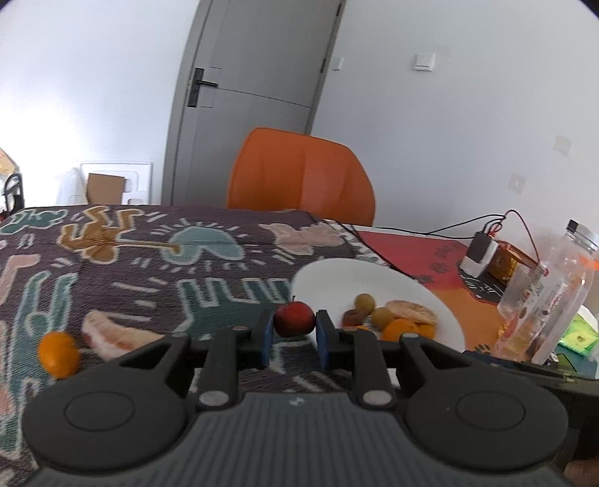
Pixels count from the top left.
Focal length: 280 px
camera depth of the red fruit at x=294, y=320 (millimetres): 129
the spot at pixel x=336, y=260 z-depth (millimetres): 346
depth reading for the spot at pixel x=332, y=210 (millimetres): 853
